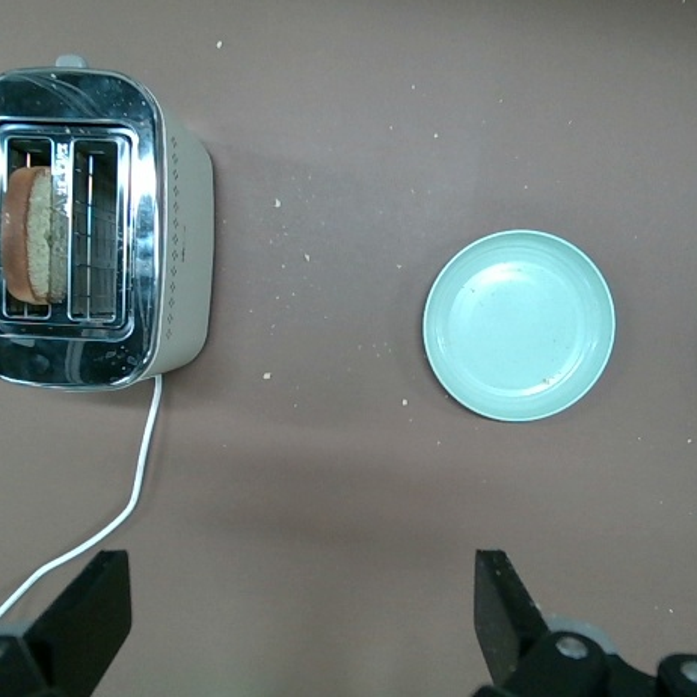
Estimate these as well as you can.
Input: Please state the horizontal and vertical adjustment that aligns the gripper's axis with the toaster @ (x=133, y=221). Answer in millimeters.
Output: left: 149 mm and up: 129 mm
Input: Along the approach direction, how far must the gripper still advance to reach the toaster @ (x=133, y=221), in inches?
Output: 11.6 in
